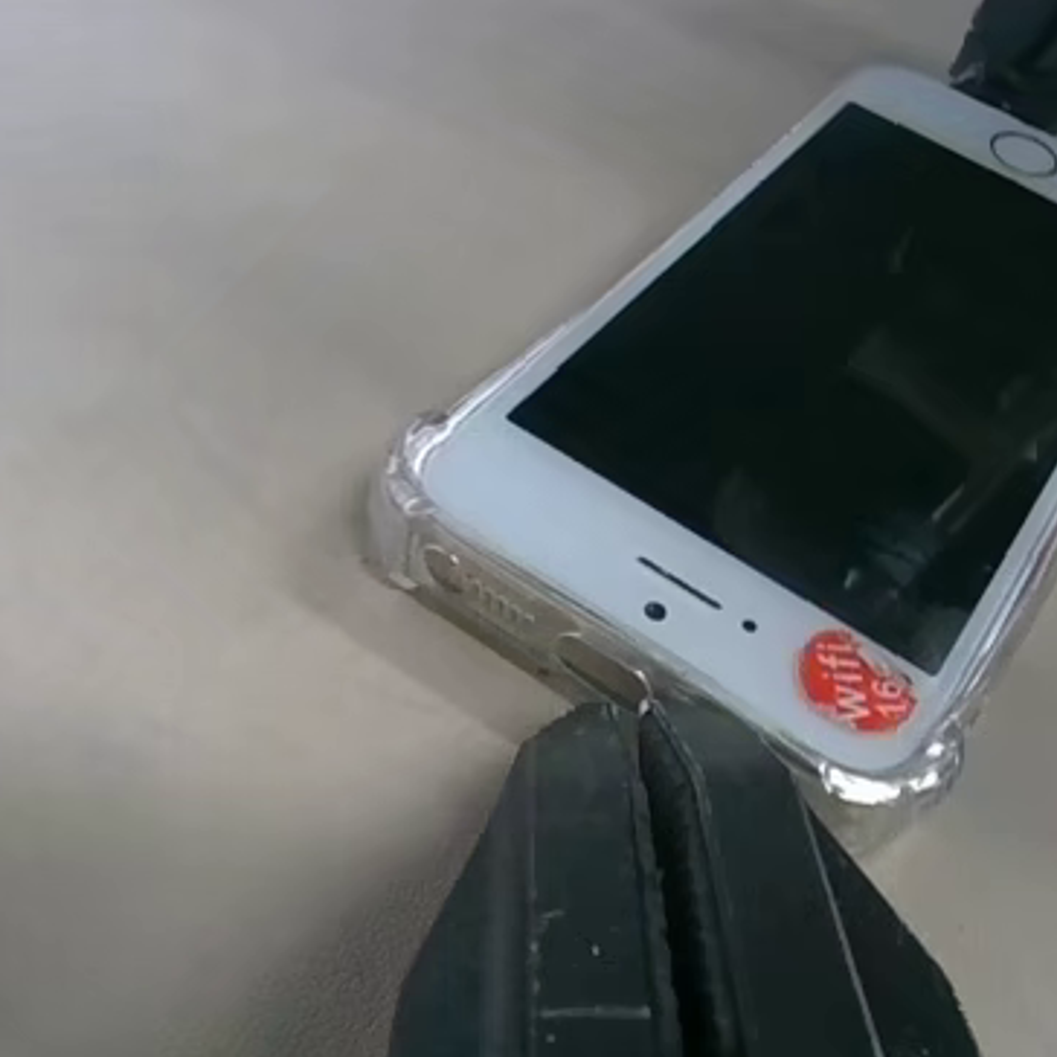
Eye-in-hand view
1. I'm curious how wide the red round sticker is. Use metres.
0.011 metres
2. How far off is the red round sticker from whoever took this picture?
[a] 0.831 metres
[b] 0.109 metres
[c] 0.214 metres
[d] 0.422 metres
[b] 0.109 metres
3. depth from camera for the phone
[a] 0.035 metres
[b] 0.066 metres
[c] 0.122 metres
[c] 0.122 metres
